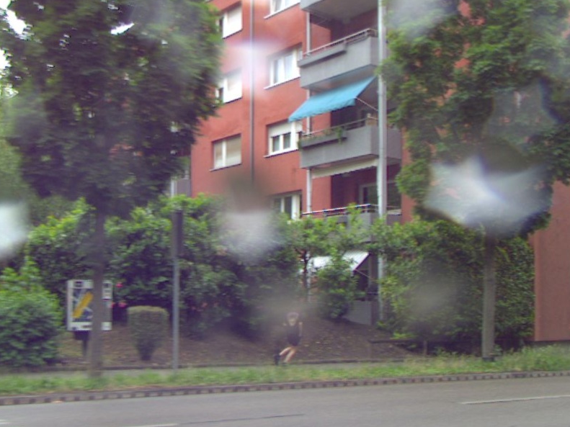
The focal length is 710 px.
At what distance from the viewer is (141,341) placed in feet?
50.1

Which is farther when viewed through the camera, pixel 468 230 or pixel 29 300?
pixel 468 230

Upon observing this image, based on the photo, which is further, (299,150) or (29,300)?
(299,150)

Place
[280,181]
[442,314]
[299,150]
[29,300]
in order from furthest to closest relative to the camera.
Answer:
[280,181], [299,150], [442,314], [29,300]

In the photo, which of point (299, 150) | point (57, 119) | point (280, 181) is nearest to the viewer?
point (57, 119)

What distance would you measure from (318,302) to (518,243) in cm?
577

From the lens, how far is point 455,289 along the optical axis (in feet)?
66.2

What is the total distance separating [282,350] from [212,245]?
3.30m

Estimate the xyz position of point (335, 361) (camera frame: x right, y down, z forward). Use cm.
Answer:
(100, 295, 1504)

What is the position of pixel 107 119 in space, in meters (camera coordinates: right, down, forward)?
(-2.78, -1.44, 10.97)

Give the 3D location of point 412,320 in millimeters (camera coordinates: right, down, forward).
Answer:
(3411, 2889, 20735)

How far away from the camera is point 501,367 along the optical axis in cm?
1677

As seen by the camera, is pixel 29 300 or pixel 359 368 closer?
pixel 29 300

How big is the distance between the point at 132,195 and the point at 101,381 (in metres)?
3.09

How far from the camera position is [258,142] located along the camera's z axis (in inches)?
1183

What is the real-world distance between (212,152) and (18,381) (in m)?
22.4

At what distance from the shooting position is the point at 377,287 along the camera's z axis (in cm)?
2106

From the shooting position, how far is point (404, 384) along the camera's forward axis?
13.0m

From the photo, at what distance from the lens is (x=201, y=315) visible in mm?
17586

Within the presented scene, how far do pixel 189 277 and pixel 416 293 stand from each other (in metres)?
6.24

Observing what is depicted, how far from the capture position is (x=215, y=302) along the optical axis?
1805cm

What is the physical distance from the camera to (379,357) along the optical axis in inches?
617

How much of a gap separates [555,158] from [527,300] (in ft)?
20.3
